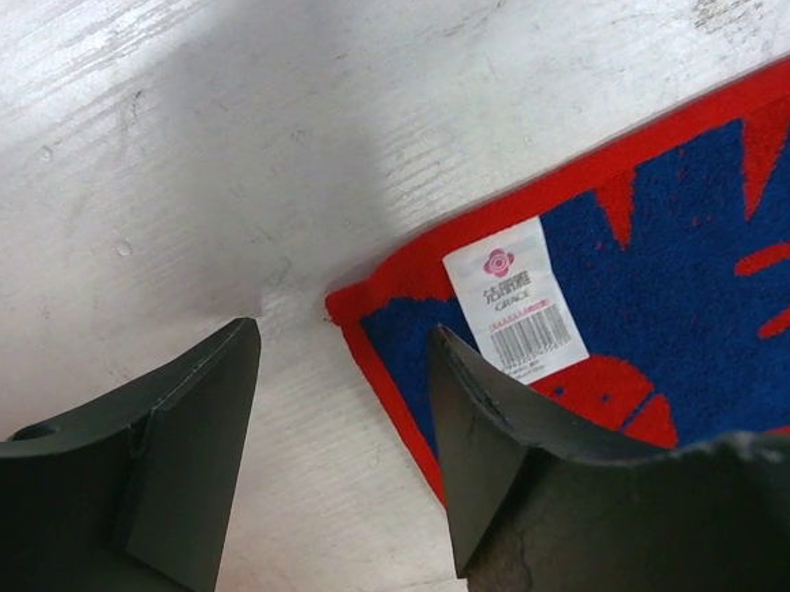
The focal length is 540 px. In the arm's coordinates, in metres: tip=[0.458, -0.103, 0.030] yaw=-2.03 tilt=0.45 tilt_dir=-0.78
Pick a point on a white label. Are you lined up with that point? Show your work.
White label: pixel (512, 300)
Where the gripper would land: (336, 310)
Offset right in the picture: about 0.056 m
Offset up in the picture: about -0.001 m
Picture right, in the arm's axes = (cos(yaw), sin(yaw)) = (cos(-2.03), sin(-2.03)) = (-0.443, -0.896)
Picture up, in the arm's axes = (-sin(yaw), cos(yaw)) = (0.896, -0.443)
Move = offset right * picture right + offset up * picture up = 0.056 * (-0.443, -0.896) + (-0.001) * (0.896, -0.443) = (-0.026, -0.050) m
Target = tip + move = (0.458, -0.103) + (-0.026, -0.050) = (0.432, -0.153) m
Distance to move = sqrt((-0.026)^2 + (-0.050)^2) = 0.056 m
Lined up (within 0.02 m)? 0.056 >= 0.02, so no
